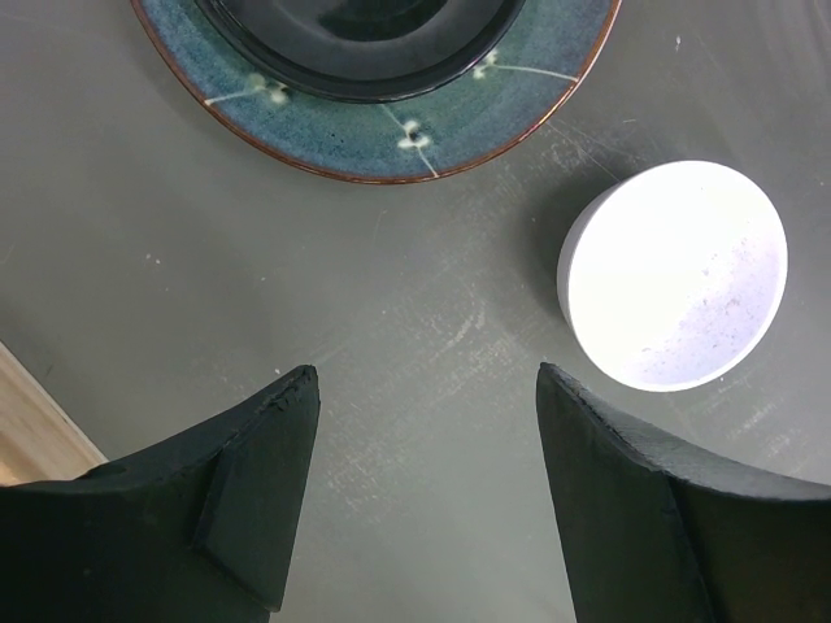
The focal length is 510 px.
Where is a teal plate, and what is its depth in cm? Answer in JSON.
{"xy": [325, 123], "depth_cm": 22.6}
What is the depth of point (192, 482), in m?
0.07
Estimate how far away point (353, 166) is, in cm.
22.5
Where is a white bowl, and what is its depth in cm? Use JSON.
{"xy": [675, 273], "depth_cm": 28.9}
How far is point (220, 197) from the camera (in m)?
0.26
